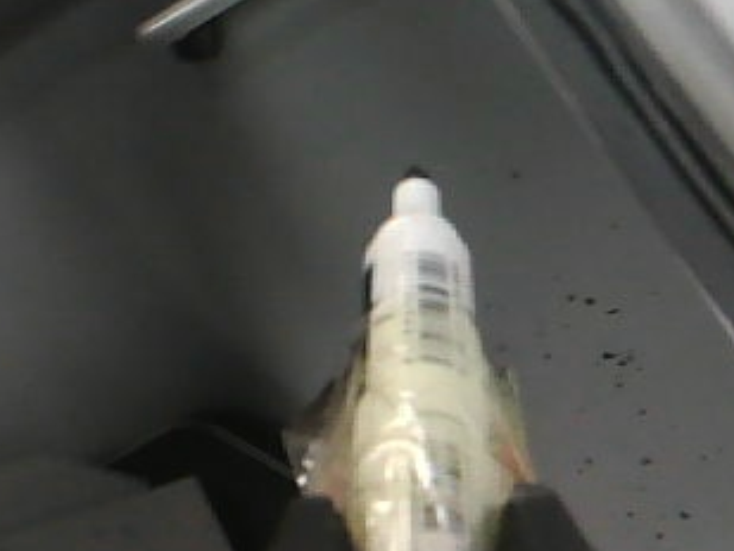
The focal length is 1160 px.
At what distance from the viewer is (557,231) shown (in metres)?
1.123

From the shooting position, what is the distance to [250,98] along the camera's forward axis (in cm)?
127.5

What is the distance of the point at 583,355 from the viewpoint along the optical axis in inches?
42.79

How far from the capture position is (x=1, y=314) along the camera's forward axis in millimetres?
1298

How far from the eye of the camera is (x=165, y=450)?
1.078 m

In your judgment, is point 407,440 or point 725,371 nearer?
point 407,440

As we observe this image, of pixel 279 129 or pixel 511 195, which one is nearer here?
pixel 511 195

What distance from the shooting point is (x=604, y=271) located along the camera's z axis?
110.0 centimetres

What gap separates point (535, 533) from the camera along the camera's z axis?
0.102m

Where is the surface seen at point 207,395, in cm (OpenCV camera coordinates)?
(-16.3, 12.3, 120.9)

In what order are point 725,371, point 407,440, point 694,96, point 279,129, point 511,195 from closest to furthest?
point 407,440, point 694,96, point 725,371, point 511,195, point 279,129

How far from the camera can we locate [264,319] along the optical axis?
121.1 centimetres

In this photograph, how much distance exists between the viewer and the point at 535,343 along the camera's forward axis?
3.618 ft

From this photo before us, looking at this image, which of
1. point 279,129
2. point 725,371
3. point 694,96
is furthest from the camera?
point 279,129

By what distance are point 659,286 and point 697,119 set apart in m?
0.827

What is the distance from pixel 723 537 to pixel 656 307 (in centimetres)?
21.5

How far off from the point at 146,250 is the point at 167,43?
0.239 m

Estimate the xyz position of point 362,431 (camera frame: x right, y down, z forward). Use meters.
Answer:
(0.000, 0.016, 0.116)

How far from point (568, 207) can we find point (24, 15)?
65.5 cm

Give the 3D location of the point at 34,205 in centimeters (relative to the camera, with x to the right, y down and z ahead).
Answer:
(-36.9, -7.8, 131.9)

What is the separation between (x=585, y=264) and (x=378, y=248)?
3.224 feet

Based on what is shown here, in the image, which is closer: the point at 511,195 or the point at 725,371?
the point at 725,371

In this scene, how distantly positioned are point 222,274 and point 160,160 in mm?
155
